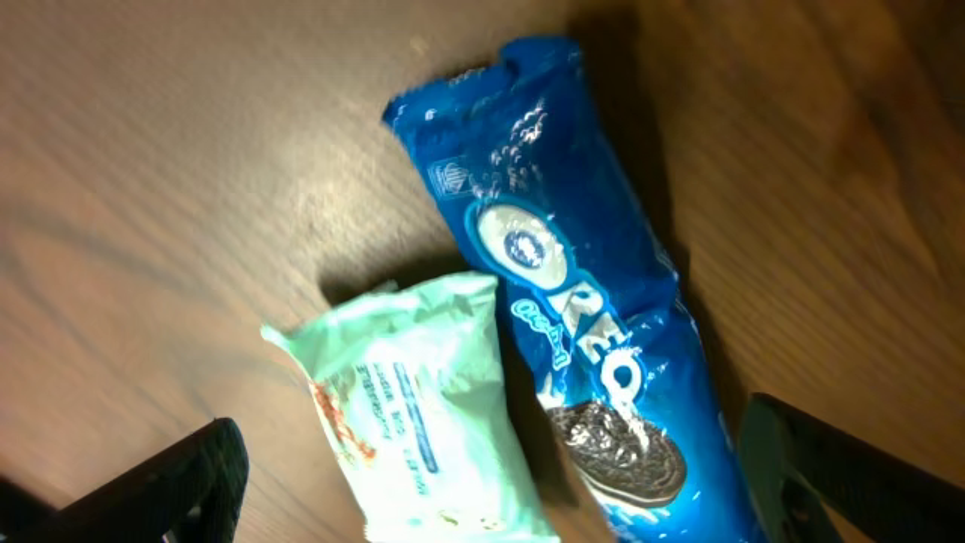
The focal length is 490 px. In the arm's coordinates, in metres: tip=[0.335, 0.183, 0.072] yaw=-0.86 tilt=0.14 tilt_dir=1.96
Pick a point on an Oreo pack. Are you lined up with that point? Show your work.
Oreo pack: pixel (498, 130)
Where the gripper would land: (504, 315)
Offset right in the picture ≈ -0.002 m
Offset up in the picture ≈ 0.054 m
Picture right, in the arm's axes = (cos(yaw), sin(yaw)) = (cos(-0.86), sin(-0.86)) = (0.652, -0.758)
Picture up, in the arm's axes = (-sin(yaw), cos(yaw)) = (0.758, 0.652)
Move = offset right · picture right + offset up · picture up = -0.002 · (0.652, -0.758) + 0.054 · (0.758, 0.652) = (0.040, 0.037) m
Target = tip + move = (0.335, 0.183) + (0.040, 0.037) = (0.375, 0.220) m
Distance to move = √(0.040² + 0.037²) = 0.054 m
Lined up (within 0.02 m)? 0.054 ≥ 0.02, so no
